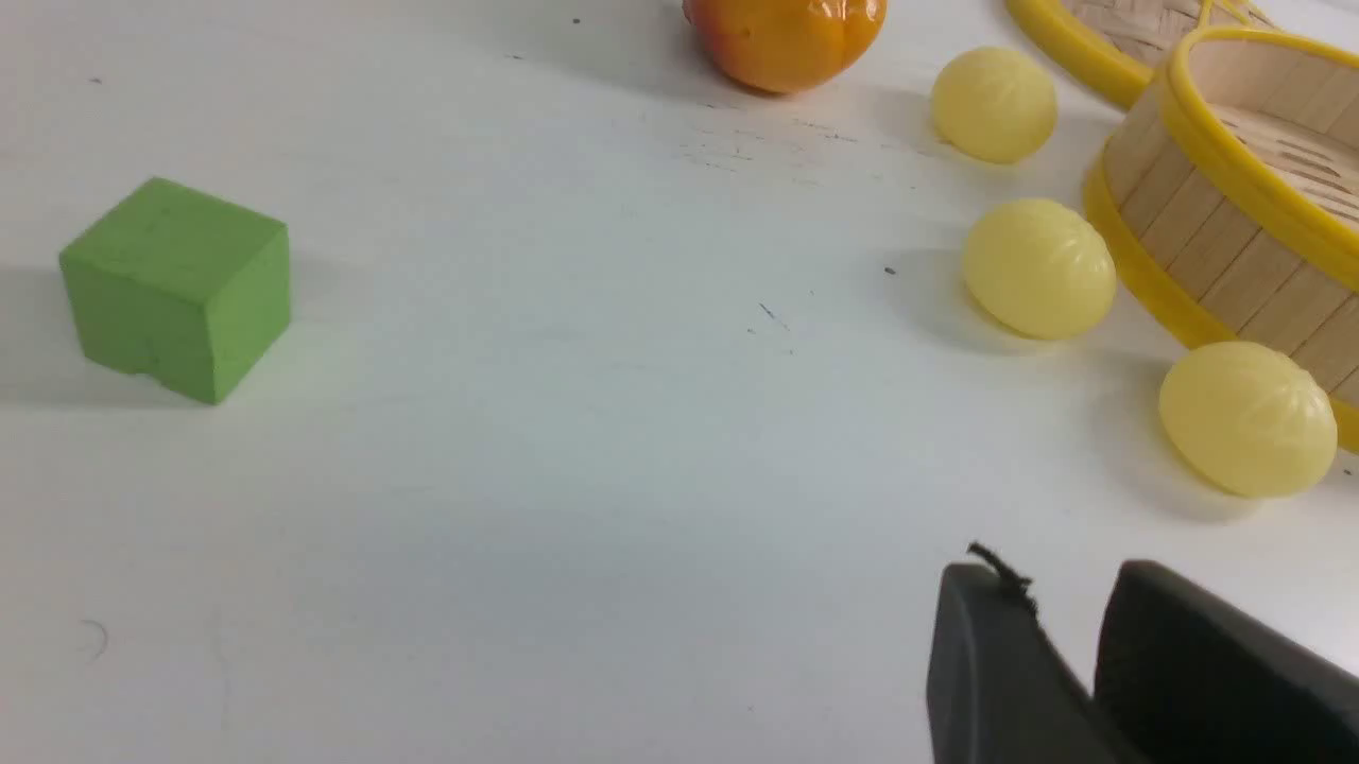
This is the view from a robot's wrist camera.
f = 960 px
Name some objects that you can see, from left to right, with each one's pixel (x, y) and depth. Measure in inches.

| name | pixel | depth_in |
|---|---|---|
| green block | [183, 288] | 8.2 |
| yellow potato | [992, 104] | 15.9 |
| yellow potato | [1036, 266] | 12.7 |
| yellow wooden basket | [1225, 200] | 13.7 |
| yellow potato | [1249, 419] | 11.6 |

